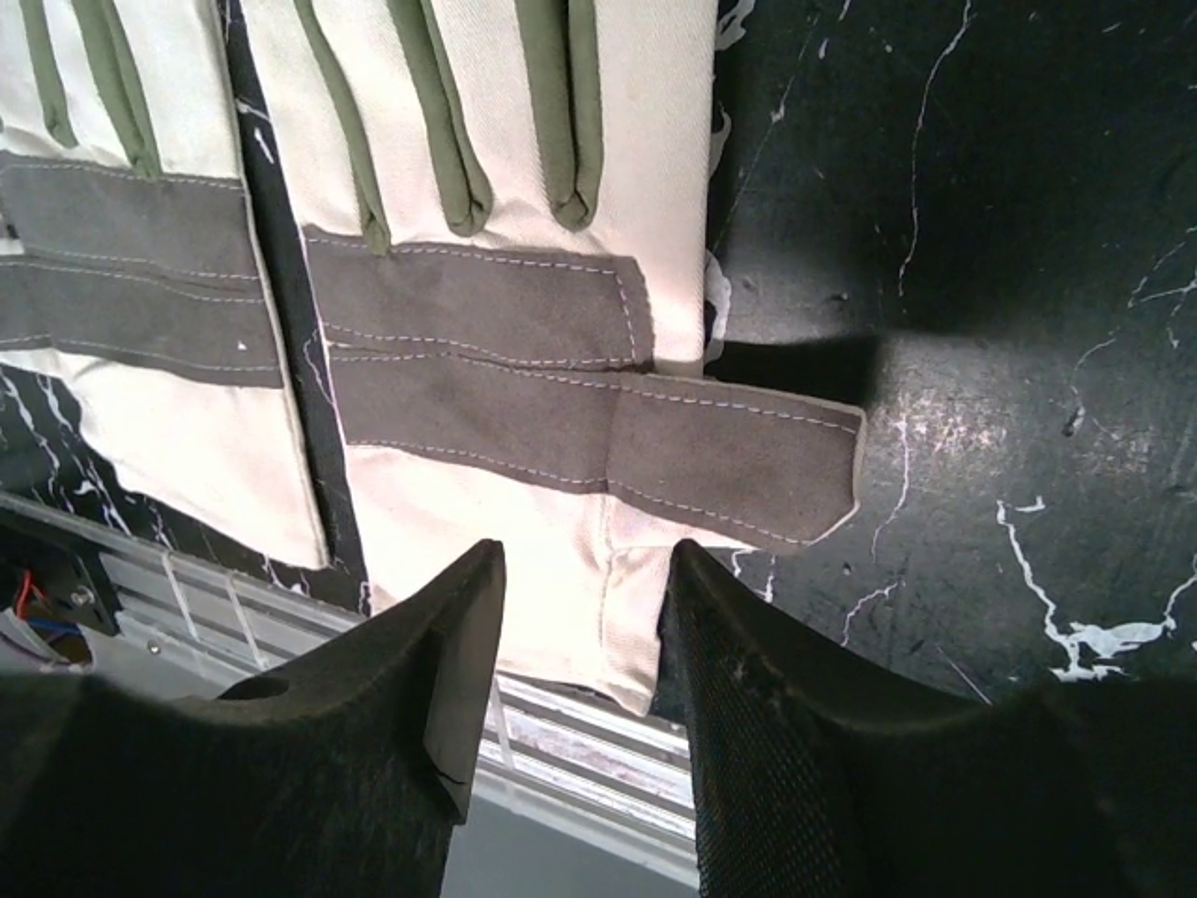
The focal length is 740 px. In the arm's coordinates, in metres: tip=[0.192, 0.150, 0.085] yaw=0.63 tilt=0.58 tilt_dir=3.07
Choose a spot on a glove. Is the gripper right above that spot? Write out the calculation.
Glove: at (135, 290)
Spot straight below the gripper: (687, 438)
Offset right in the picture ≈ -0.223 m
Offset up in the picture ≈ 0.010 m
Picture right, in the arm's axes = (cos(yaw), sin(yaw)) = (cos(0.63), sin(0.63)) = (0.808, 0.589)
Picture up, in the arm's axes = (-sin(yaw), cos(yaw)) = (-0.589, 0.808)
Move = offset right · picture right + offset up · picture up = -0.223 · (0.808, 0.589) + 0.010 · (-0.589, 0.808) = (-0.186, -0.123) m
Target = tip + move = (0.192, 0.150) + (-0.186, -0.123) = (0.006, 0.027) m
Length of the move = √((-0.186)² + (-0.123)²) = 0.223 m
Lined up (within 0.02 m)? 0.223 ≥ 0.02, so no
